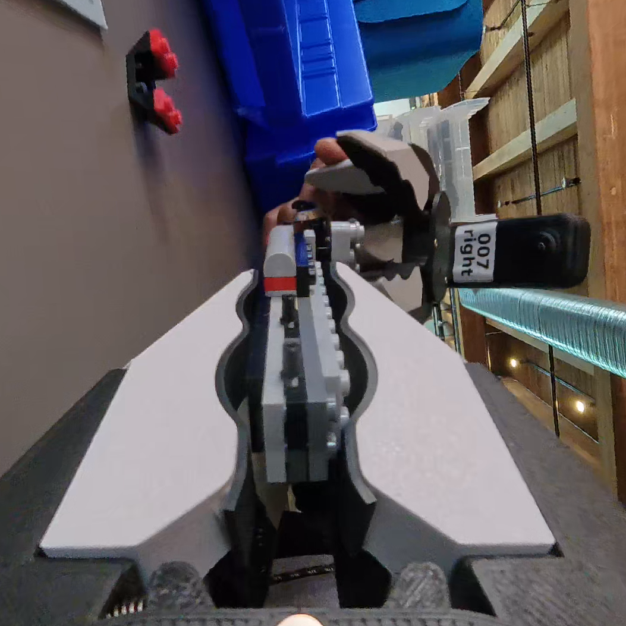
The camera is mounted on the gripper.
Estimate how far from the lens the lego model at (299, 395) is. 8.9 centimeters
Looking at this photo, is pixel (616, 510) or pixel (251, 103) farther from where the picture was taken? pixel (251, 103)
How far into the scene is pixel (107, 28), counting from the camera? 16.1 centimeters
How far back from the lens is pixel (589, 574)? 6.1 centimeters
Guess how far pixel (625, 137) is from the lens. 358.4 centimeters
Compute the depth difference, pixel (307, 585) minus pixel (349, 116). -7.7 centimeters
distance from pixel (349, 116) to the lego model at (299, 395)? 30.9 centimeters
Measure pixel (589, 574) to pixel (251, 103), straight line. 34.0 centimeters
